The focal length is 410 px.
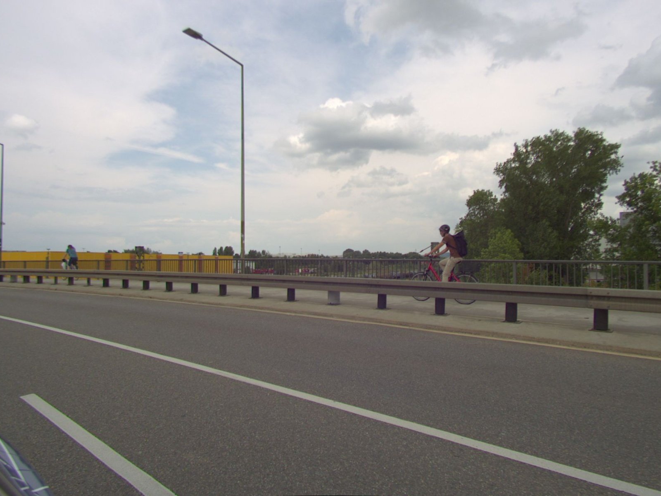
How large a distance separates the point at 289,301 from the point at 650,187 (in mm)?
31334

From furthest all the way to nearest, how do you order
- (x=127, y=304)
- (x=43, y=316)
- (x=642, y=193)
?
(x=642, y=193), (x=127, y=304), (x=43, y=316)

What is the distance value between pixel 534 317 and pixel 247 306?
6319 mm

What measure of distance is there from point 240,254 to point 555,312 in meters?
11.1

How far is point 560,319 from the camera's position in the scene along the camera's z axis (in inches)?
285

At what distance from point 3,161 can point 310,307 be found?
1116 inches

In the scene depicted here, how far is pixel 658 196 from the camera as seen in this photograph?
93.8ft

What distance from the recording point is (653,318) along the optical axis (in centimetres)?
724

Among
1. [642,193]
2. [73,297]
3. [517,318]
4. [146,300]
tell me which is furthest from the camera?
[642,193]

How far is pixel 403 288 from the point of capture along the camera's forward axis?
26.7ft

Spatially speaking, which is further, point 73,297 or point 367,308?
point 73,297

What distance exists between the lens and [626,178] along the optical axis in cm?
3376

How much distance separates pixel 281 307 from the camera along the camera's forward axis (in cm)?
975

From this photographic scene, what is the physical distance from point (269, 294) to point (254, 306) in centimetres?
210

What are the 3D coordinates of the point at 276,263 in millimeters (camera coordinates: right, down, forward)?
(-1882, 540, 14457)

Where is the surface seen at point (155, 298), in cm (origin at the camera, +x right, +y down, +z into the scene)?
(-522, 147, 1237)

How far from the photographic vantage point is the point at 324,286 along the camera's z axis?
30.8 ft

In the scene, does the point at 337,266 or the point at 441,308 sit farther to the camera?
the point at 337,266

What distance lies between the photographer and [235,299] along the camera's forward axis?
11.1 m

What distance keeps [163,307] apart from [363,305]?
531 centimetres

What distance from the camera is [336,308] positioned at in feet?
29.5

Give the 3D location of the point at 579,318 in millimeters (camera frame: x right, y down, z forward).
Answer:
(4459, 1225, 7349)
